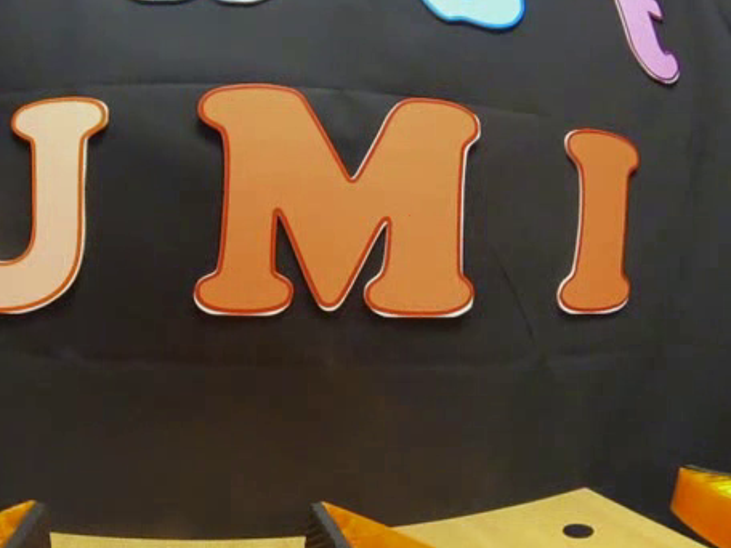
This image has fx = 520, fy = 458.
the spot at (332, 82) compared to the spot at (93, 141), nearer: spot at (93, 141)
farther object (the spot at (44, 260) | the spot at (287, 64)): spot at (287, 64)
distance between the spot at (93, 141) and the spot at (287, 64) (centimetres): 28.9
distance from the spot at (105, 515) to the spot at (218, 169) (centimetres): 57.5
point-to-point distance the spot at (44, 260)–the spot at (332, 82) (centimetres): 47.2
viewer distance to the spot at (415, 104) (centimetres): 68.0
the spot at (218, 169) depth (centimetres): 61.7
